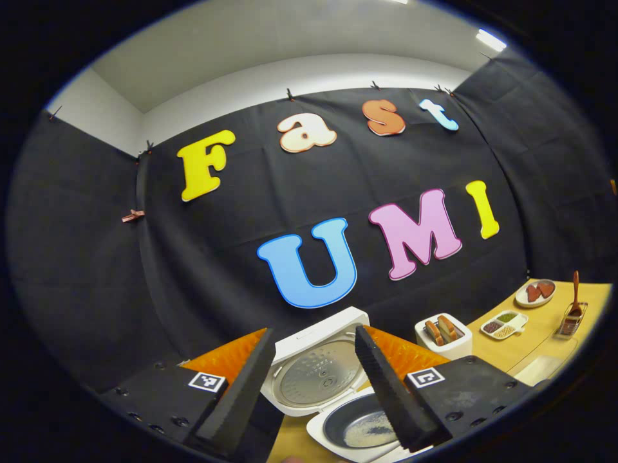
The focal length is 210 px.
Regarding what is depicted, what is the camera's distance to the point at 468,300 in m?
0.645

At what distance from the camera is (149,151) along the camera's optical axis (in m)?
0.786

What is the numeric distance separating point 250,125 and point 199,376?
39.30 inches

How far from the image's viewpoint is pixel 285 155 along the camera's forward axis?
769 millimetres

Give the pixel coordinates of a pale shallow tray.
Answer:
(538, 370)

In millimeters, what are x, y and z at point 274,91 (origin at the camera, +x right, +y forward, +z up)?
(-185, 873, 873)

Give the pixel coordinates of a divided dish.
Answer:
(503,323)

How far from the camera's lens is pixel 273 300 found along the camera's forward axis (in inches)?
26.47

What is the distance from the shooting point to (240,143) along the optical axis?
0.782 m

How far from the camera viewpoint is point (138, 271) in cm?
59.0

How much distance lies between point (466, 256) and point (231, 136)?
1181mm

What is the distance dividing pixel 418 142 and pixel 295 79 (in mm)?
815

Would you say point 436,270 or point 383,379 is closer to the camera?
point 383,379

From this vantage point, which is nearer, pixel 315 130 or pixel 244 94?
pixel 315 130

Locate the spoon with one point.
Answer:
[576, 307]

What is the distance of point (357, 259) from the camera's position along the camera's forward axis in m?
0.697

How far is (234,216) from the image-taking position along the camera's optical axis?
0.724 metres

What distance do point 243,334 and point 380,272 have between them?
1.838ft

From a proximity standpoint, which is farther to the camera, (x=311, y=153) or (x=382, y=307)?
(x=311, y=153)

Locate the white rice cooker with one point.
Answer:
(338, 444)

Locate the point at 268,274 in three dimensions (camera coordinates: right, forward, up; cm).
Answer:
(-14.1, 68.8, -17.1)
